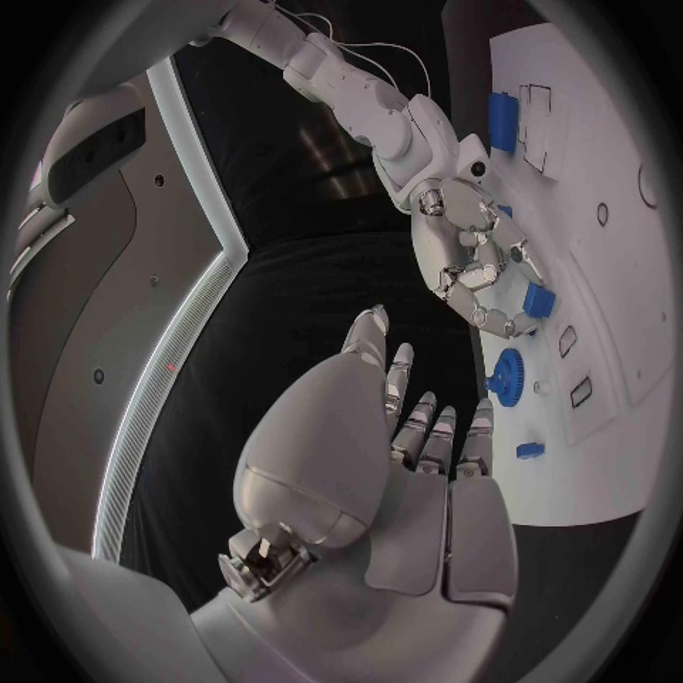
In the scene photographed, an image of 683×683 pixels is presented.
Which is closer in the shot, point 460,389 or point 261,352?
point 460,389

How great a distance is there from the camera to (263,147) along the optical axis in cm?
88.4

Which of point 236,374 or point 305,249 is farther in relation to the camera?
point 305,249

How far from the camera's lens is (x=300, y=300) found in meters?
0.852

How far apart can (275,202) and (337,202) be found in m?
0.452

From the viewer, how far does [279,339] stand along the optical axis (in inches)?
30.71

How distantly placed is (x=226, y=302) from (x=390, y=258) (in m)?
1.036

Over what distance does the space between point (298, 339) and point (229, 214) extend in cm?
115.6

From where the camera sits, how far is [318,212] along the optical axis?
1092 millimetres

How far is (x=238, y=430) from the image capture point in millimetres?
632

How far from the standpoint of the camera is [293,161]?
934 mm

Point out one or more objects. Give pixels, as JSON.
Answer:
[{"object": "small blue block", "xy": [538, 299]}]

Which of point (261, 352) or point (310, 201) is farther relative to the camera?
point (310, 201)

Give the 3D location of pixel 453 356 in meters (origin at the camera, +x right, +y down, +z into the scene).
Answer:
(0.293, 0.033, 0.484)

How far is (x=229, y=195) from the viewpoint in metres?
1.181

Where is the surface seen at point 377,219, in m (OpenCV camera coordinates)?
(0.178, -0.550, 1.007)

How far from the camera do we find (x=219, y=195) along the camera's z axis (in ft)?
3.690

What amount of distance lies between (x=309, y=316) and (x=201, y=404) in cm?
63.4
